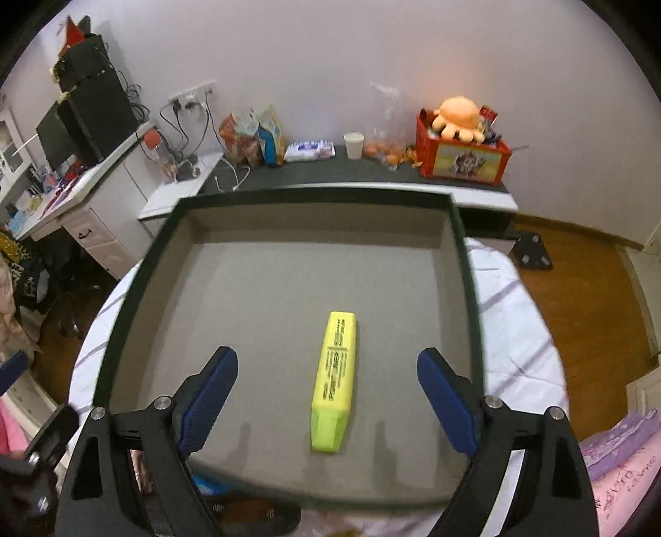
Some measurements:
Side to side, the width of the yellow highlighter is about 1.1 inches.
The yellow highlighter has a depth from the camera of 6.6 inches.
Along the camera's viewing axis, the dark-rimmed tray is 7.0 inches out.
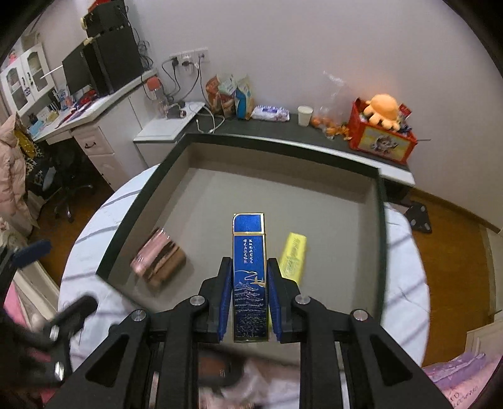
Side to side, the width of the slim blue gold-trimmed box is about 0.7 inches.
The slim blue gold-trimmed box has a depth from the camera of 4.0 inches.
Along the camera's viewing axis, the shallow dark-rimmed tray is 10.5 inches out.
